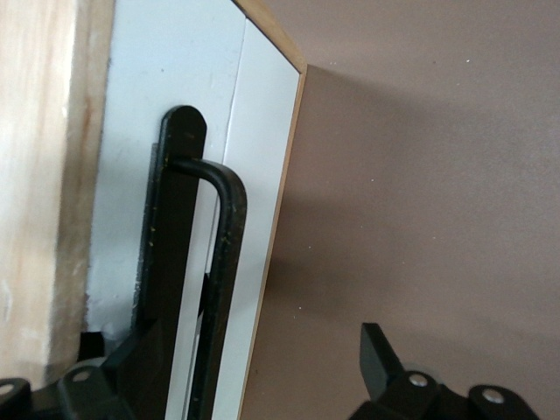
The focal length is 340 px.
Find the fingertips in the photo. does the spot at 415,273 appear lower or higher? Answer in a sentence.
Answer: In the photo, the spot at 415,273 appears higher than the fingertips.
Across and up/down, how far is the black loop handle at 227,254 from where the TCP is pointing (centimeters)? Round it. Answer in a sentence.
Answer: To line the gripper up with the black loop handle at 227,254, it should move 1 centimetre left and 5 centimetres up.
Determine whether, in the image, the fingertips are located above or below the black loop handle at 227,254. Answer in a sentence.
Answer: In the image, the fingertips are below the black loop handle at 227,254.
